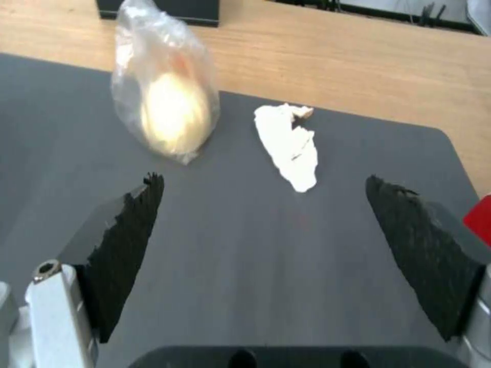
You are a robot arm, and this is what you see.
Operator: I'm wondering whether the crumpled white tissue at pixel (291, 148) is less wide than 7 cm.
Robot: Yes.
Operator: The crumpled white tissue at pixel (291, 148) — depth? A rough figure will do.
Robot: Approx. 27 cm.
